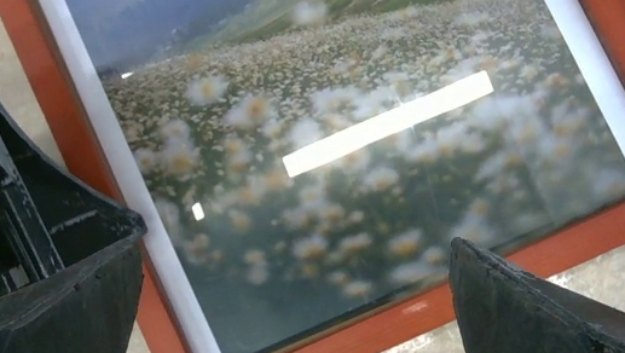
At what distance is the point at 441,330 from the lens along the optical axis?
1.048 ft

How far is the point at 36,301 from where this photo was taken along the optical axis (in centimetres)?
9.5

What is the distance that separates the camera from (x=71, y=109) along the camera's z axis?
327 millimetres

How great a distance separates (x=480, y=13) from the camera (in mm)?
309

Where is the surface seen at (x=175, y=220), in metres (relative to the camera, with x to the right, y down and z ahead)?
(-0.087, 0.028, 0.334)

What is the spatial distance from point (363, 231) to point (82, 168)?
0.589ft

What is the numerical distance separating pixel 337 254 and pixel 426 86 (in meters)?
0.11

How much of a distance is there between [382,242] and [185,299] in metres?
0.13

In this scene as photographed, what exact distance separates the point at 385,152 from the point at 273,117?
0.234ft

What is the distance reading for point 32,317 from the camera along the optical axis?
3.41 inches

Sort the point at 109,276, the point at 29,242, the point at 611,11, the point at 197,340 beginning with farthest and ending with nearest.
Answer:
the point at 197,340 > the point at 611,11 > the point at 29,242 > the point at 109,276

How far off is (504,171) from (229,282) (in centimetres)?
18.1

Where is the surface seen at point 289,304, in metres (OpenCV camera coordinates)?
(-0.014, 0.079, 0.327)

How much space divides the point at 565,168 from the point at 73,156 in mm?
298

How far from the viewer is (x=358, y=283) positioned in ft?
1.05

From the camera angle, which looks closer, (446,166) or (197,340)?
(446,166)

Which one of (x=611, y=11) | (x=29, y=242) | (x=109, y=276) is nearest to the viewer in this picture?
(x=109, y=276)

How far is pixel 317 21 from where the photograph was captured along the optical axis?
1.051 ft

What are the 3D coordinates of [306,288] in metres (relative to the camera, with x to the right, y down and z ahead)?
(-0.004, 0.069, 0.325)

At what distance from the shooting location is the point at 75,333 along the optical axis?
0.334 ft

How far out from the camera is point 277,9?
1.061 feet

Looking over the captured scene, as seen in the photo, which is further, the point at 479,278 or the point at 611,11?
the point at 611,11

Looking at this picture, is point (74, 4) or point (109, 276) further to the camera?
point (74, 4)
